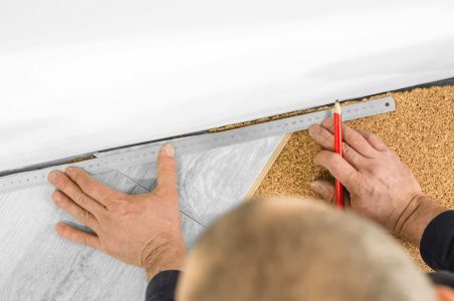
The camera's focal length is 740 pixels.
closer one (the spot at x=413, y=116, the spot at x=255, y=225): the spot at x=255, y=225
the red pencil at x=338, y=151 distance to camera: 103.2cm
estimated depth of the spot at x=329, y=160: 103.0cm
direct distance the spot at x=157, y=225–the red pencil at x=338, y=151: 27.4cm
distance the spot at x=329, y=160 to the spot at x=255, y=225: 45.3cm
